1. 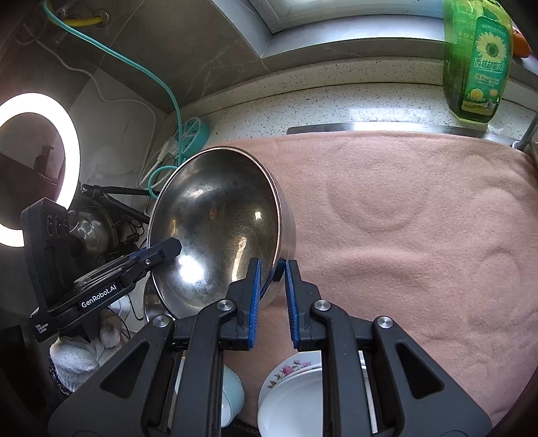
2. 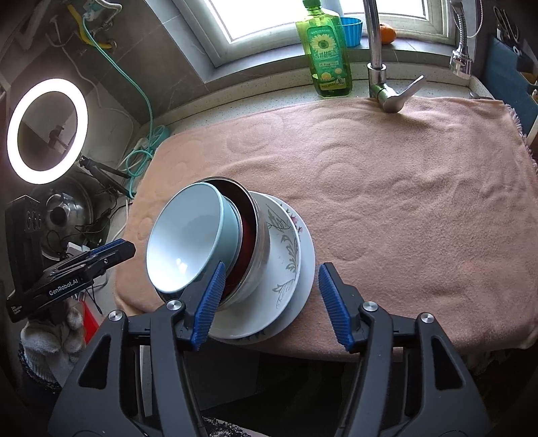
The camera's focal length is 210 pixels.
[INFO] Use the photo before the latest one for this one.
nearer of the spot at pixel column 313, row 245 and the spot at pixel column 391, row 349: The spot at pixel column 391, row 349
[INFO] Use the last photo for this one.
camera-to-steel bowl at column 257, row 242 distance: 6.7 in
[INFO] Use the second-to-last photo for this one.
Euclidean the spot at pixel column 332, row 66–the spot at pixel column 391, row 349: 14.3 in
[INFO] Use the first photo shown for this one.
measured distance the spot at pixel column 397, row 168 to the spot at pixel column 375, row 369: 8.0 in
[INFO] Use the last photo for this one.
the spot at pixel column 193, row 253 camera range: 7.6 in
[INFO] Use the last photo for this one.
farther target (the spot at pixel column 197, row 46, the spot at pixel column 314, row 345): The spot at pixel column 197, row 46
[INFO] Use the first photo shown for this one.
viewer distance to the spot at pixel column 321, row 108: 12.1 in
